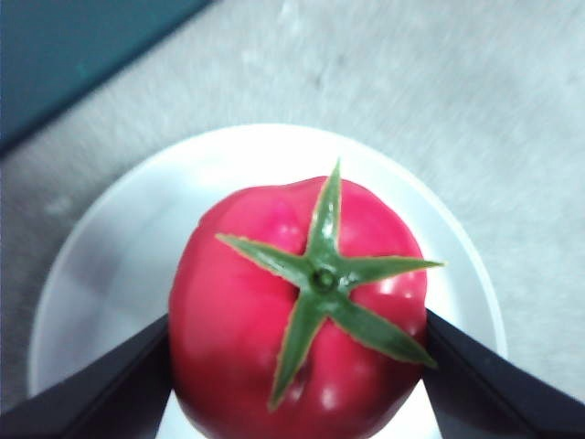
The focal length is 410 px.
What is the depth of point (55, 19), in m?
0.22
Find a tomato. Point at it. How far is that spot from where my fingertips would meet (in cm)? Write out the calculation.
Where the fingertips would meet: at (302, 319), depth ≈ 12.3 cm
Tomato: at (297, 313), depth ≈ 10.0 cm
Ahead = object depth − fingertip depth = 10.0 − 12.3 = -2.3 cm
Right of the fingertips ≈ -0.1 cm
Down from the fingertips ≈ -0.7 cm
Distance = √(ahead² + right² + down²) = √((-2.3)² + (-0.1)² + (-0.7)²) = 2.4 cm
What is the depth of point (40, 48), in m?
0.21
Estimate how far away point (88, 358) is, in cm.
16.1
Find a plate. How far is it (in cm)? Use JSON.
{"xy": [106, 288], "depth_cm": 17.1}
